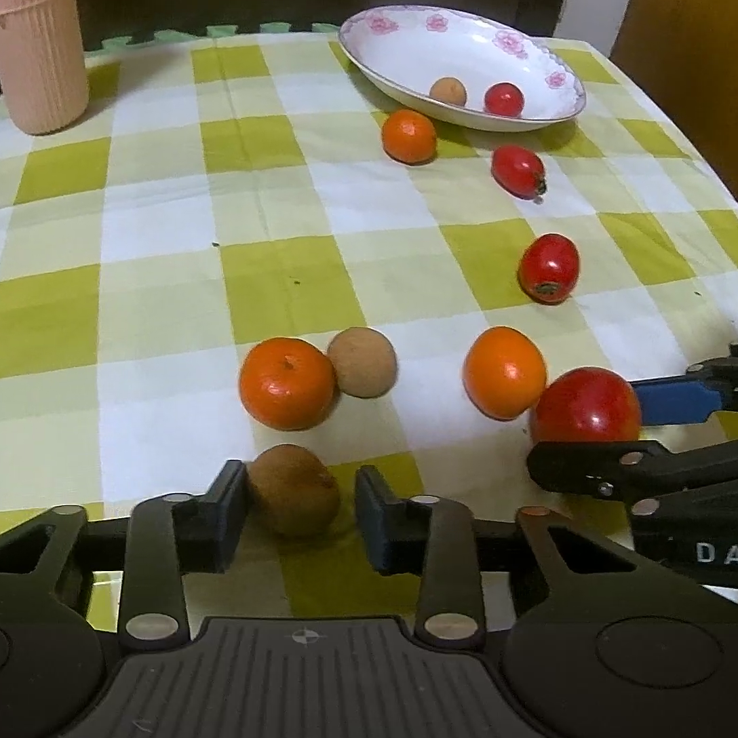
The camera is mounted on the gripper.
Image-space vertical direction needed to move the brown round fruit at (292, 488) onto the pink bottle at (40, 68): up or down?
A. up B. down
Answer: A
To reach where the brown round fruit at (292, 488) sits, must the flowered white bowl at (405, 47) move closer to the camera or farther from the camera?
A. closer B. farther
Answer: A
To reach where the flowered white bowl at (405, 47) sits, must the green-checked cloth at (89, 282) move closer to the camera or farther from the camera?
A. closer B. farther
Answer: B
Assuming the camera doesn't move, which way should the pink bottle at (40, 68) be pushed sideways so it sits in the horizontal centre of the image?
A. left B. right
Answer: B
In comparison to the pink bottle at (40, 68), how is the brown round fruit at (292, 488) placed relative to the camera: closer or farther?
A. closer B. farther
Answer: A
